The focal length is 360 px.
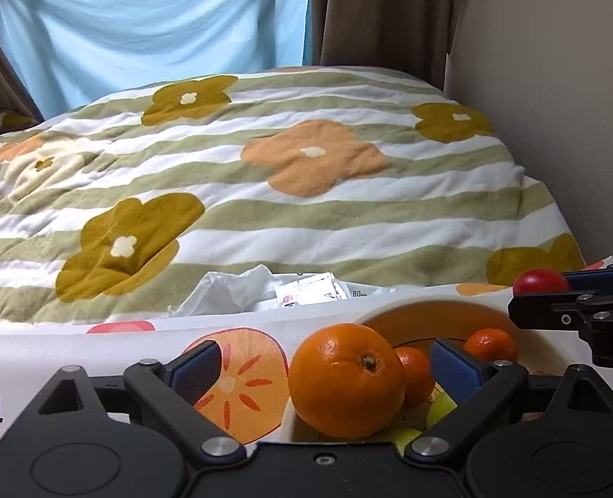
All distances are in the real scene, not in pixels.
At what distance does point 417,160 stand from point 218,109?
1.744 feet

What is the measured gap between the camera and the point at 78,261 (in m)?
0.556

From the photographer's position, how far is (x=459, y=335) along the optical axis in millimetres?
219

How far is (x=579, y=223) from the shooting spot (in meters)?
0.707

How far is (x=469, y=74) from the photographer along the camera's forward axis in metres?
1.046

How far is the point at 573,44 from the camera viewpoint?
0.576 m

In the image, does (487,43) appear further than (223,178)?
Yes

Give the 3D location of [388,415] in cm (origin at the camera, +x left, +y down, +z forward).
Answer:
(-3.8, 7.8, 15.1)

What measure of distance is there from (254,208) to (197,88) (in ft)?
1.927

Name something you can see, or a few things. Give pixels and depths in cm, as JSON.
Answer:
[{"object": "bowl", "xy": [432, 320], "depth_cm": 22.0}, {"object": "orange", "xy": [348, 380], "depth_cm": 14.9}]

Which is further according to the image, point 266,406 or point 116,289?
point 116,289

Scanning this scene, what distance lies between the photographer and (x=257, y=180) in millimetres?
663

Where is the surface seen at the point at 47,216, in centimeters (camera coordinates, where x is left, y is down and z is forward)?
(58.0, -7.9, 63.7)

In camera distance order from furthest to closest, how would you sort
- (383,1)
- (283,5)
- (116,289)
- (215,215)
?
(283,5)
(383,1)
(215,215)
(116,289)

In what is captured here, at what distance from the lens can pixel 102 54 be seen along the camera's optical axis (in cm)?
109.2

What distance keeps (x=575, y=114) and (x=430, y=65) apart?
67.9 centimetres

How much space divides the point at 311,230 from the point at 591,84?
750 mm

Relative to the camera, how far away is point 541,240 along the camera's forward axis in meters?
0.530
